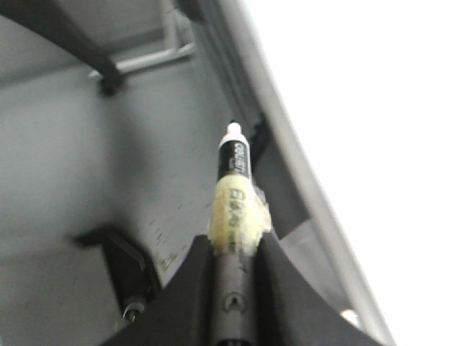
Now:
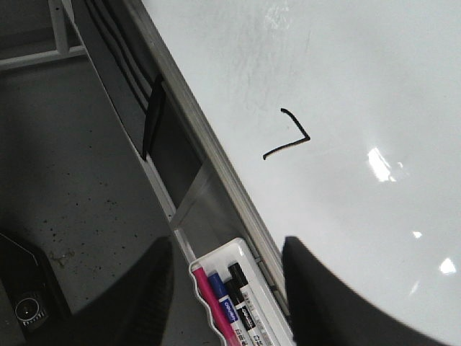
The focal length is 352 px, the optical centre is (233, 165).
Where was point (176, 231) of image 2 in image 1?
hidden
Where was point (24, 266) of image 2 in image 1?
[132, 269]
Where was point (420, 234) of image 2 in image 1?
out of view
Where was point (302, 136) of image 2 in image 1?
out of view
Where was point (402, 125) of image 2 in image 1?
out of view
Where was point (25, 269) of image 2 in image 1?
[133, 272]
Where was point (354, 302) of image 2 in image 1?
on the gripper
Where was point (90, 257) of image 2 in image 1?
hidden
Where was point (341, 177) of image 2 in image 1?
out of view
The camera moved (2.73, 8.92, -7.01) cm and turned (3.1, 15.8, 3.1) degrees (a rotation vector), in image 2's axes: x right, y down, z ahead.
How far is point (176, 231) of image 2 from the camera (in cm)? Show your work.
Match in image 1: hidden, so can't triangulate
Depth by eye ~ 73.1 cm
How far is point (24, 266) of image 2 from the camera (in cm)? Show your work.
Match in image 1: (132, 269)
Lens distortion: small
With the camera's turn undone = (132, 269) rotated by (-3.1, -15.8, -3.1) degrees = (19, 314)
Parallax in y = 314 - 266 = 48 px
Pixels from centre = 314 - 165 = 149 px
Depth = (focal length * move down - pixels from centre * move ahead) / parallax = (352 * 8.92 - 149 * (-7.01)) / 48 = (3139.84 - (-1044.49)) / 48 = 4184.33 / 48 = 87.2 cm
